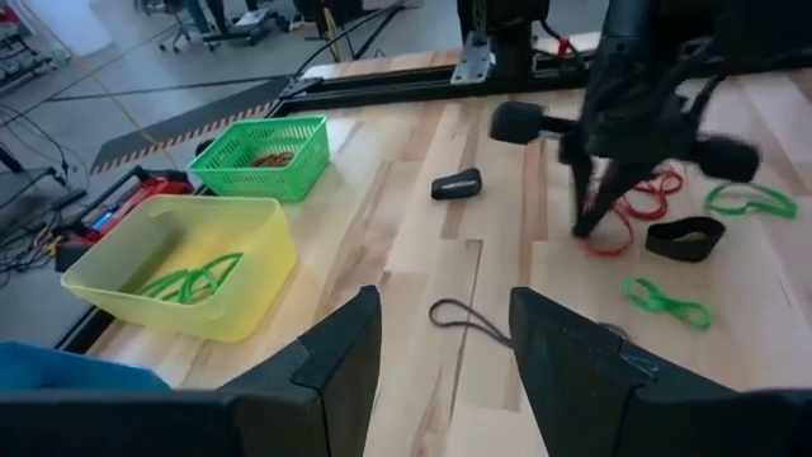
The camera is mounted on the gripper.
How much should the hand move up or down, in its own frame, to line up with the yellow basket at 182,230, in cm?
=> Go 10.2 centimeters down.
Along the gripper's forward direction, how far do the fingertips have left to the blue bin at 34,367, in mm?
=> 183 millimeters more.
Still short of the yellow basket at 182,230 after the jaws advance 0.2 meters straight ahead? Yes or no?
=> Yes
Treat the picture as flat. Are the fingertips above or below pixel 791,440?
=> The fingertips appear above pixel 791,440 in the picture.
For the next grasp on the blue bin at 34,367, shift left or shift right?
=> From what I can see, left.
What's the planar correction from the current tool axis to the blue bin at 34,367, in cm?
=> You'd move 32.3 centimeters left and 16.6 centimeters down.
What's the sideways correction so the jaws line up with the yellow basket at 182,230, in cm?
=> It's 27.1 centimeters left.
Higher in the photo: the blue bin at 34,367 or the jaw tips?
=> In the photo, the jaw tips appear higher than the blue bin at 34,367.
